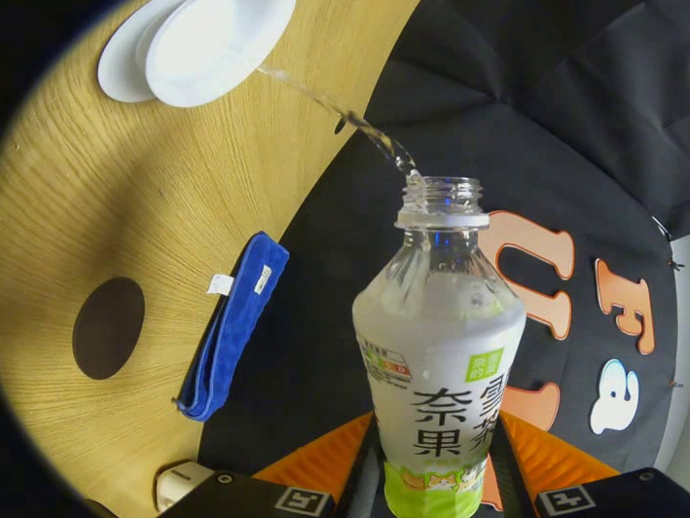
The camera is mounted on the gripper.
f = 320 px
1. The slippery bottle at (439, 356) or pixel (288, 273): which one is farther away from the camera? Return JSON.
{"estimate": "pixel (288, 273)"}
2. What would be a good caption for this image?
A gripper pours clear liquid from a plastic bottle into a white dish on a wooden-looking table.
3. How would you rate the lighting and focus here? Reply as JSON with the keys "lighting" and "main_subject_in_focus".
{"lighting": "bright enough to see clearly", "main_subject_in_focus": true}
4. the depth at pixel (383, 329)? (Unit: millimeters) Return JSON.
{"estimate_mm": 85}
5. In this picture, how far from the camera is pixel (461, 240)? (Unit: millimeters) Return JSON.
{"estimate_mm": 89}
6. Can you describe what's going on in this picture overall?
A gripper with orange fingers holds an open plastic bottle, and clear liquid is streaming between its mouth and a white dish on a wood-look table. A folded blue cloth lies on the table near its edge. Beyond the table is a black covering with large orange letters and a white one on it.
